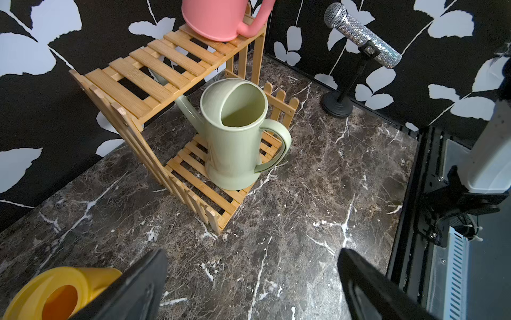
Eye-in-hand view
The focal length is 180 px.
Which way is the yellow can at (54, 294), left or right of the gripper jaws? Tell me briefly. Going by the photo, left.
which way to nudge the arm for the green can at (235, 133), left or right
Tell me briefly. Should be left.
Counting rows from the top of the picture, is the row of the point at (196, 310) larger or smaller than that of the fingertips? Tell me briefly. The row number is larger for the point at (196, 310).
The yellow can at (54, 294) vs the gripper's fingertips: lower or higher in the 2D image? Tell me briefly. In the 2D image, the yellow can at (54, 294) appears lower than the gripper's fingertips.
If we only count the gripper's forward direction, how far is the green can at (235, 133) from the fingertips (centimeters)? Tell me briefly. 20.0 cm or so.
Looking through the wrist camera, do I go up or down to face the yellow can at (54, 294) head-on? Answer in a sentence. Go down to aim at the yellow can at (54, 294).
